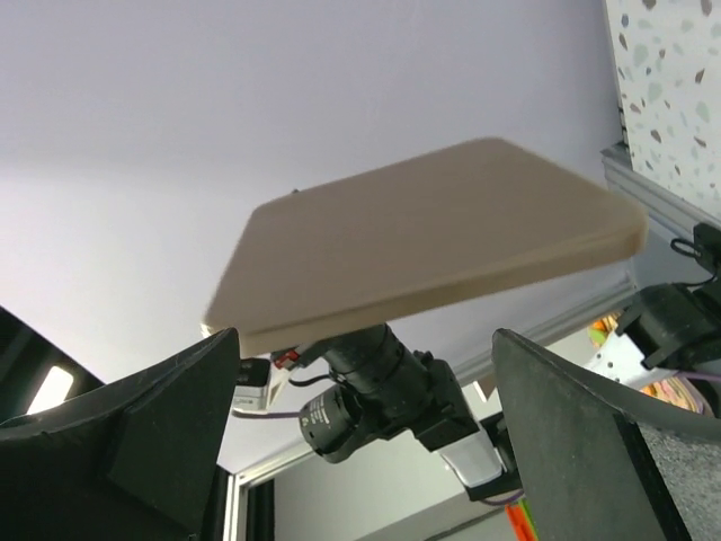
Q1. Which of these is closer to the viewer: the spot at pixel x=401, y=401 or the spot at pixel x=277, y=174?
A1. The spot at pixel x=401, y=401

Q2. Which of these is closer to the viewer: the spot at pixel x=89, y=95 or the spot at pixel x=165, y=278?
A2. The spot at pixel x=89, y=95

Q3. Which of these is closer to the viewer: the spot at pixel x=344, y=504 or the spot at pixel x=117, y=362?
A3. The spot at pixel x=117, y=362

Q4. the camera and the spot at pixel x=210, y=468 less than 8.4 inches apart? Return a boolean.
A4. True

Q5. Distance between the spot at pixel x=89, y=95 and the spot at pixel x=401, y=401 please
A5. Approximately 19.2 inches

